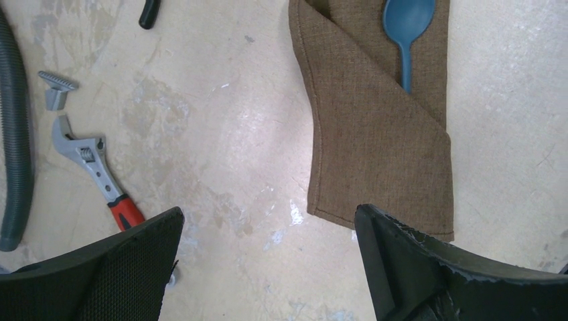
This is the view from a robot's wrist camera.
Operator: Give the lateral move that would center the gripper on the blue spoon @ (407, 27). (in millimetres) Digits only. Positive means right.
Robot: 104
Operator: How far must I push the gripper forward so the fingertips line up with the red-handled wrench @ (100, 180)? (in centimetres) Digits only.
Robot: 14.4
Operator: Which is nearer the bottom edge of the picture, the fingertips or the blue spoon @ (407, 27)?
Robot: the fingertips
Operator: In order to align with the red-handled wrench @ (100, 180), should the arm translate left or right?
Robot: left
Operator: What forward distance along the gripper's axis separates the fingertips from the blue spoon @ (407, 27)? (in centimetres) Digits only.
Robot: 15.5
